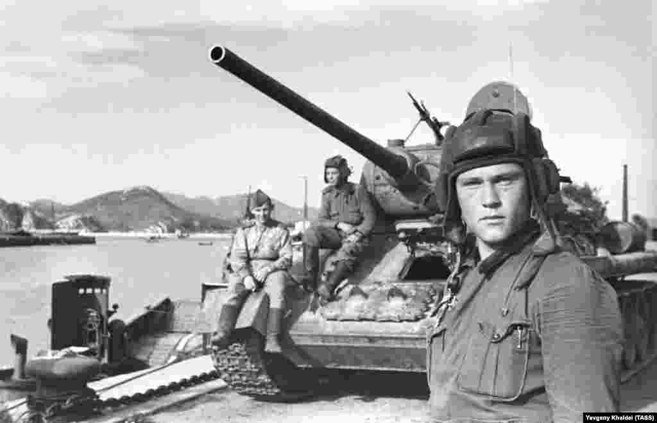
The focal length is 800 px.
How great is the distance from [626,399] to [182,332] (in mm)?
7419

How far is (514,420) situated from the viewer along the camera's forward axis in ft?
5.34

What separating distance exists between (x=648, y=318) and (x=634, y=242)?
1.15 metres

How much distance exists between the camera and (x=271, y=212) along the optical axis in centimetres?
820

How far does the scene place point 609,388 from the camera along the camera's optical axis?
1.50 metres

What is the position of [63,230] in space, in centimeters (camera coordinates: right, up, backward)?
(-2040, -148, -6141)

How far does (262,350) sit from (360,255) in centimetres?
140

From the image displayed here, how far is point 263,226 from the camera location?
8.06 m

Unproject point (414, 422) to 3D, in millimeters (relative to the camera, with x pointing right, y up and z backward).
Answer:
(775, -1910, -7207)

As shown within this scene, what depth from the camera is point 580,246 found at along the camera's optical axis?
28.2 feet

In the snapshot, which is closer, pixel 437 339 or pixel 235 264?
pixel 437 339

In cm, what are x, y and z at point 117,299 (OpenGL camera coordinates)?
(-672, -279, -2531)

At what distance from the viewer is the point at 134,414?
7586 millimetres

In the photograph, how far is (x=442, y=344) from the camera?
76.2 inches

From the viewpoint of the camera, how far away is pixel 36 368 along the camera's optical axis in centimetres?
740

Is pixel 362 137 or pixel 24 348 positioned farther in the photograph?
pixel 24 348

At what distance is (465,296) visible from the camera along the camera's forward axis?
1.88 m

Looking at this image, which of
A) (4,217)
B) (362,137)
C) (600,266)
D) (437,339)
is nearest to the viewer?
(437,339)

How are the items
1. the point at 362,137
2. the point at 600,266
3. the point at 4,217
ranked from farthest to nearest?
the point at 4,217
the point at 600,266
the point at 362,137

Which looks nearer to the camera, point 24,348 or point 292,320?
point 292,320

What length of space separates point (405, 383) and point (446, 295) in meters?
7.55

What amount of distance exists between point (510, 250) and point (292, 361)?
240 inches

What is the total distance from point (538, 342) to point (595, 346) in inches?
5.3
